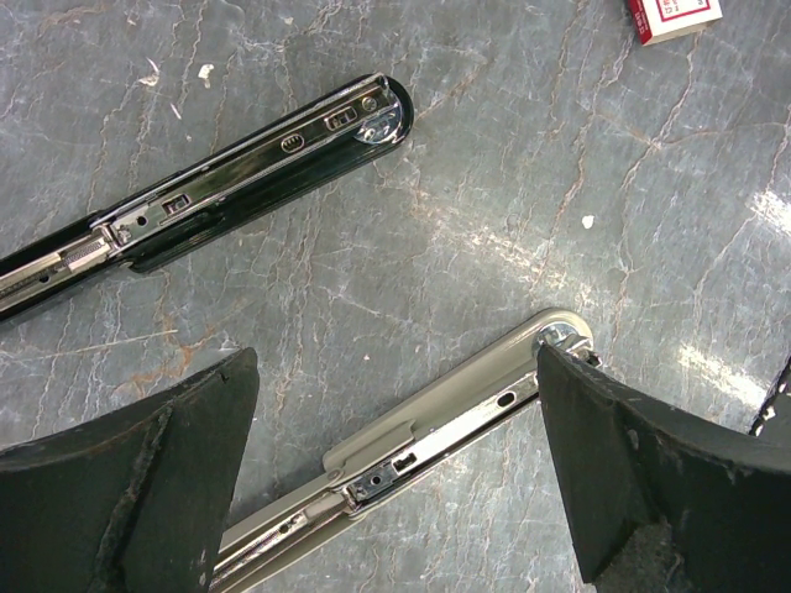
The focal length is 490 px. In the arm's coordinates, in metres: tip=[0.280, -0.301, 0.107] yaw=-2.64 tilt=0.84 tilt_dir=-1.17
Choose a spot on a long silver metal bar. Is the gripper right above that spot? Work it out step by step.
Long silver metal bar: pixel (485, 392)
Spot straight below the gripper: (375, 329)
Error right in the image ≈ 0.051 m
Error up in the image ≈ -0.029 m
Image right, in the arm's axes = (cos(yaw), sin(yaw)) = (cos(-2.64), sin(-2.64)) = (-0.877, -0.481)
Image up, in the arm's axes = (-sin(yaw), cos(yaw)) = (0.481, -0.877)
Move = error right × image right + error up × image up = 0.051 × (-0.877, -0.481) + (-0.029) × (0.481, -0.877) = (-0.059, 0.001) m
New position = tip + move = (0.280, -0.301) + (-0.059, 0.001) = (0.221, -0.300) m
Distance to move = √((-0.059)² + 0.001²) = 0.059 m
Lined up (within 0.02 m)? 0.059 ≥ 0.02, so no
